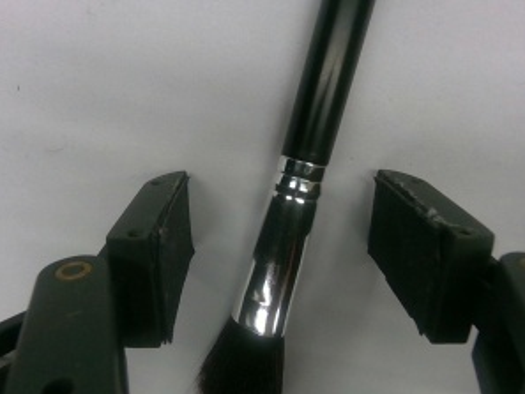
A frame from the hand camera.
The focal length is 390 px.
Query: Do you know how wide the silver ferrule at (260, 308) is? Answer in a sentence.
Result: The width across the silver ferrule at (260, 308) works out to 1.1 centimetres.
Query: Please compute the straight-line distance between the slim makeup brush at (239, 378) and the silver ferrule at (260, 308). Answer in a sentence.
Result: From the slim makeup brush at (239, 378) to the silver ferrule at (260, 308) it is 2.1 centimetres.
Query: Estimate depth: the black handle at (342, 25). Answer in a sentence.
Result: Looking through the camera, the black handle at (342, 25) is about 8.7 centimetres away.
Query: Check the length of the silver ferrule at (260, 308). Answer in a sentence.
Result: In real life, the silver ferrule at (260, 308) is about 4.7 centimetres long.
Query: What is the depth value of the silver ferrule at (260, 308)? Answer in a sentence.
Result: From the lens, the silver ferrule at (260, 308) is about 10.2 centimetres away.
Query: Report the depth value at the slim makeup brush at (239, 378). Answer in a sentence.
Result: The camera sees the slim makeup brush at (239, 378) at a depth of 10.4 centimetres.
